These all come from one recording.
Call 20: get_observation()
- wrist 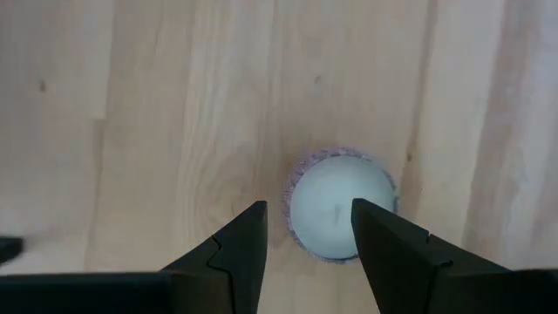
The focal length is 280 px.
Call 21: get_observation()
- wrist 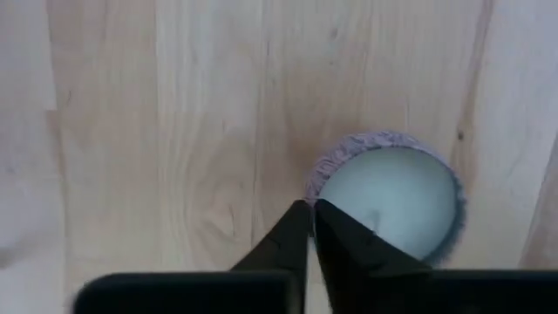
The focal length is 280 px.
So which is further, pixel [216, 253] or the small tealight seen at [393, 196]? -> Pixel [216, 253]
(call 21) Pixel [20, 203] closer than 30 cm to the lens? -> Yes
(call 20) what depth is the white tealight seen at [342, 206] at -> 14.3 cm
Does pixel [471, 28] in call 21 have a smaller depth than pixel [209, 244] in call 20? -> No
